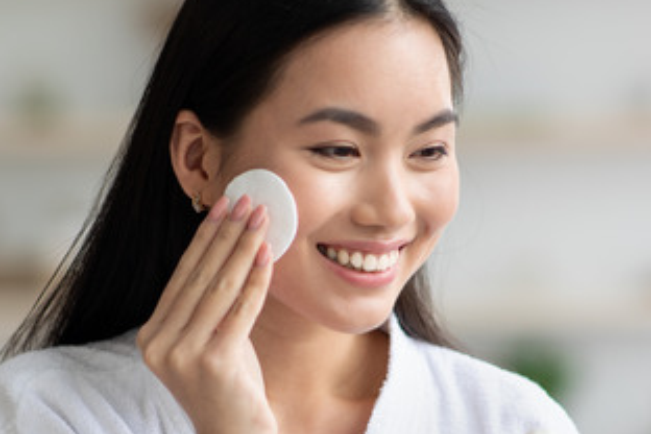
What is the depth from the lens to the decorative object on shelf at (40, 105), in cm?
517.6
